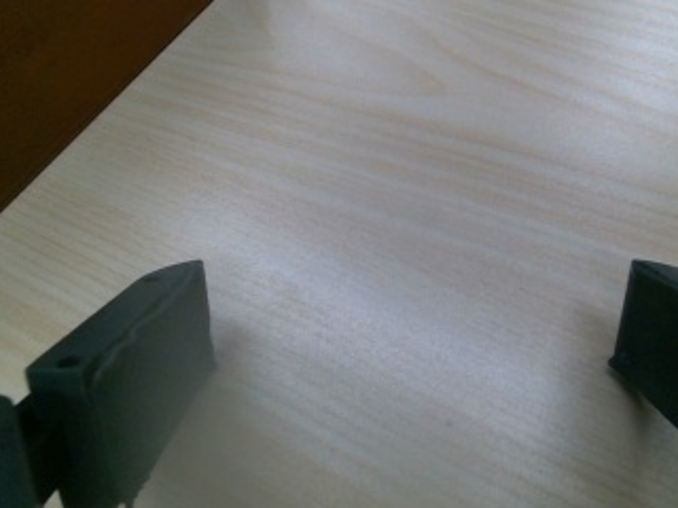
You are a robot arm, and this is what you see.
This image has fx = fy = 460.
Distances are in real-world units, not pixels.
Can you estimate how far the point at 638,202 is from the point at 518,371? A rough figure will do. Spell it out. Fifty-eight millimetres.
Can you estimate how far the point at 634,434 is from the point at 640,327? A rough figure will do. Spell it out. Twenty-eight millimetres.
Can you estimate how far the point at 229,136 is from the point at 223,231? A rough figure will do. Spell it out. Thirty-two millimetres.
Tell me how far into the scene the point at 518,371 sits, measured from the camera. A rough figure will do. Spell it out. Ninety-seven millimetres.
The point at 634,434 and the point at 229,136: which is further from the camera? The point at 229,136.
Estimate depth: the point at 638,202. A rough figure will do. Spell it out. One hundred fifteen millimetres.
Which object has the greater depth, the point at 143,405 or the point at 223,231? The point at 223,231.
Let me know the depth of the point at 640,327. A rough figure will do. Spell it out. Seventy-nine millimetres.
